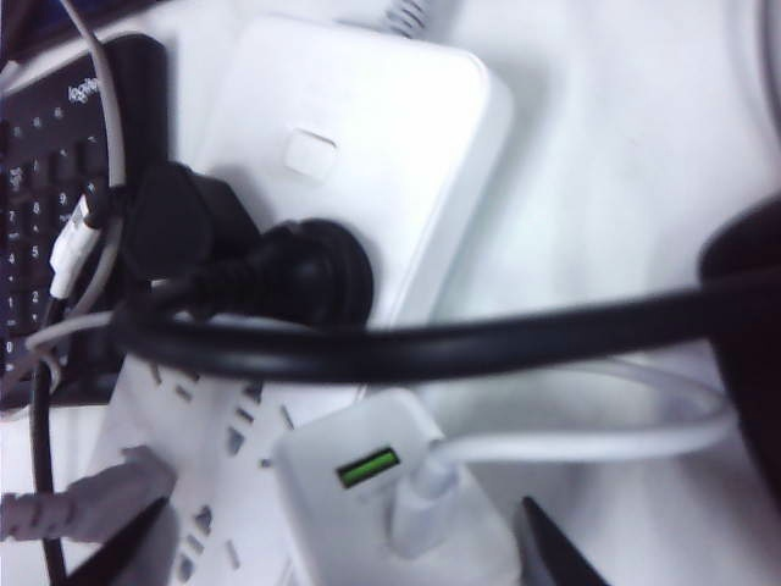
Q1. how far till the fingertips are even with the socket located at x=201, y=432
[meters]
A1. approximately 0.055m

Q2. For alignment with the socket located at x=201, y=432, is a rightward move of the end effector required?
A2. no

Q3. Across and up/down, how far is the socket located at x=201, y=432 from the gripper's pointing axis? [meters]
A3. left: 0.050m / down: 0.040m

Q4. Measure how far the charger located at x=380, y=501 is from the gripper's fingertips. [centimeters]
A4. approximately 0.6cm

